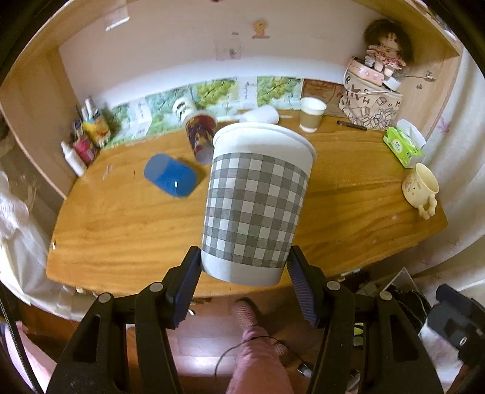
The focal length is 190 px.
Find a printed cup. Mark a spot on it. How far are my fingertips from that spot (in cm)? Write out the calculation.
Where the fingertips would meet: pixel (242, 251), depth ≈ 13.1 cm
Printed cup: pixel (261, 163), depth ≈ 9.3 cm
Forward = object depth − fingertip depth = 9.3 − 13.1 = -3.8 cm
Right of the fingertips ≈ 1.0 cm
Down from the fingertips ≈ -5.5 cm
Total distance = √(forward² + right² + down²) = √((-3.8)² + 1.0² + (-5.5)²) = 6.8 cm
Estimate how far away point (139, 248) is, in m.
0.31
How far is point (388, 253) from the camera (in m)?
0.28
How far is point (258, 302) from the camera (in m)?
0.89
